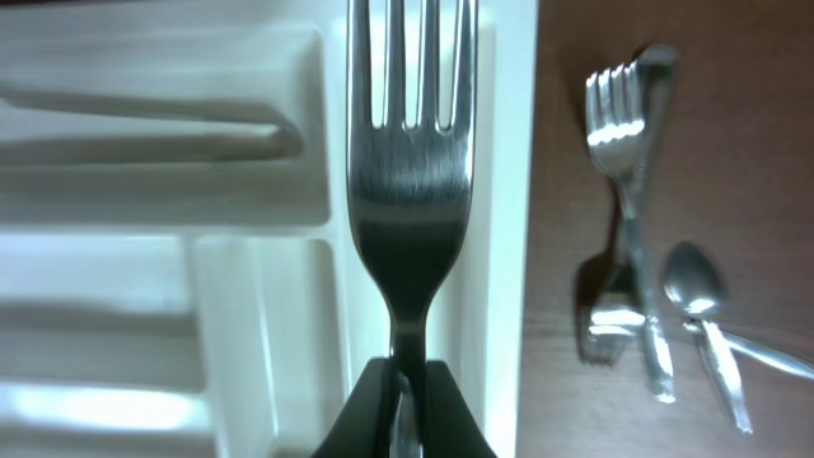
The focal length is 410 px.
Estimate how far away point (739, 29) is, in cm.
21.1
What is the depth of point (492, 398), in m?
0.223
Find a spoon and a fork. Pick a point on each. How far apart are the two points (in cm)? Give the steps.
Spoon: at (693, 288), depth ~ 24.4 cm
Fork: at (614, 118), depth ~ 22.8 cm
Gap across the image ~ 11.1 cm
Depth gap = 24.4 - 22.8 = 1.6 cm
Straight-line distance = sqrt(gap across the image**2 + depth gap**2) = sqrt(11.1**2 + 1.6**2) = 11.2 cm
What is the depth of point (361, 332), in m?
0.233
